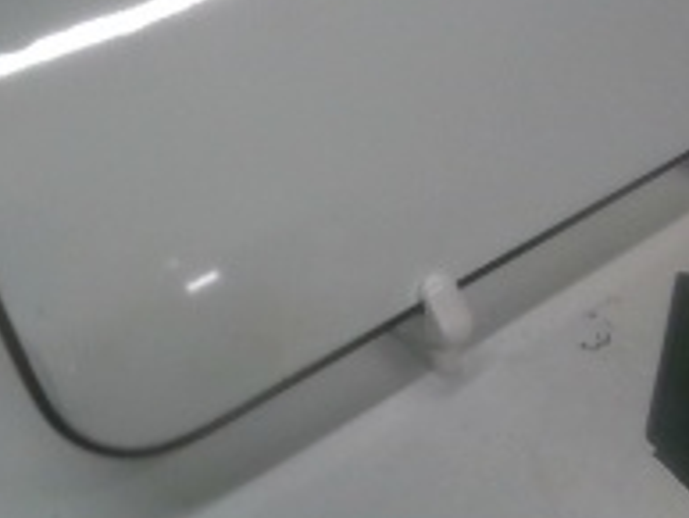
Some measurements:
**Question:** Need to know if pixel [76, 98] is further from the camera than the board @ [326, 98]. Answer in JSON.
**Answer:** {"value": false}

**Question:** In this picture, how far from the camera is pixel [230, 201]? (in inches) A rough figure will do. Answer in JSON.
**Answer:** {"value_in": 9}

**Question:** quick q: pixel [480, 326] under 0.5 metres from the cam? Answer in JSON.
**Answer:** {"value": true}

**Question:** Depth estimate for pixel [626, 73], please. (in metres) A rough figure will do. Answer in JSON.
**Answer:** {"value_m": 0.31}

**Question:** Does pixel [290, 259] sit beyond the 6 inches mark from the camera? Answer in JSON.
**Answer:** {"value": true}

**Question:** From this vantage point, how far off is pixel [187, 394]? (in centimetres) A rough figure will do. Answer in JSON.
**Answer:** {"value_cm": 21}

